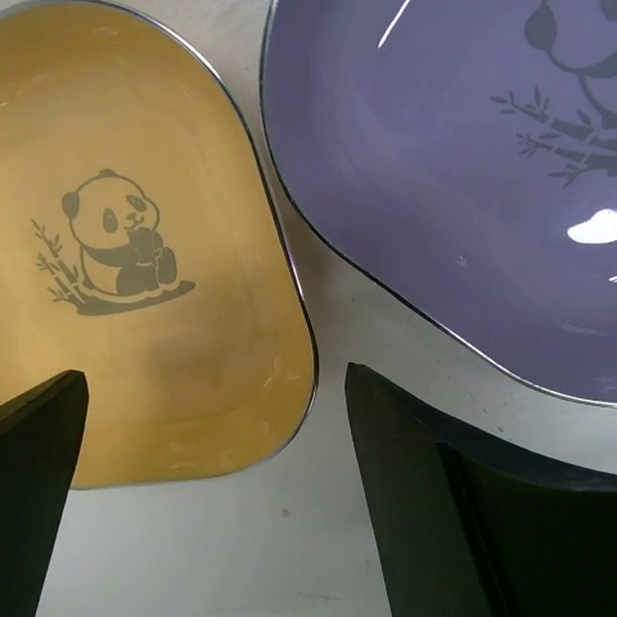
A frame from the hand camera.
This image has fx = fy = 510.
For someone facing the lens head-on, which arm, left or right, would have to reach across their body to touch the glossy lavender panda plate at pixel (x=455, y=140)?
Right.
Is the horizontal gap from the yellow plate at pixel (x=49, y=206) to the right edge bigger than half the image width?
Yes.
